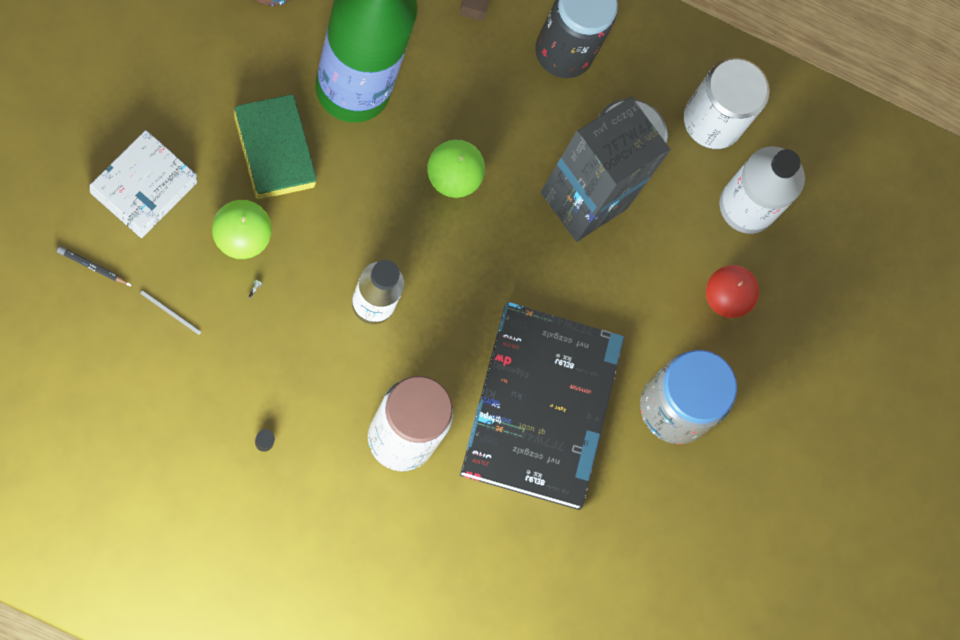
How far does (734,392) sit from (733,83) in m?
0.361

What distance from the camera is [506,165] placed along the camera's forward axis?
2422 millimetres

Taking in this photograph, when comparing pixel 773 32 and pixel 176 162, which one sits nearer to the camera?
pixel 176 162

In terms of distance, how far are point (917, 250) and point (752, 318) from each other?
0.738 ft

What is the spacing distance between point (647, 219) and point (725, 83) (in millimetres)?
183

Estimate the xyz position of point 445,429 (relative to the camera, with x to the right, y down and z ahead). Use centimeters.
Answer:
(-3.6, 11.4, 217.3)

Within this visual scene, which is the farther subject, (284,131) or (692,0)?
(692,0)

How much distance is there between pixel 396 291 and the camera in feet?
7.417

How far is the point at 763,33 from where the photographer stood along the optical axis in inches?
133.78

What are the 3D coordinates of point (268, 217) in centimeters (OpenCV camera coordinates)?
(-23.4, -11.3, 231.5)

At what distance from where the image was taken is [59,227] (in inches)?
91.25

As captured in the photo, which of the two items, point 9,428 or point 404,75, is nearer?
point 9,428

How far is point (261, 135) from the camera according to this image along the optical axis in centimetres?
235.7

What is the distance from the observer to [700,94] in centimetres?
239.6

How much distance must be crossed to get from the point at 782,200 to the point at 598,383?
0.290m

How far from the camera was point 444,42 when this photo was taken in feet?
8.035

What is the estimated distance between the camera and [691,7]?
8.242 ft
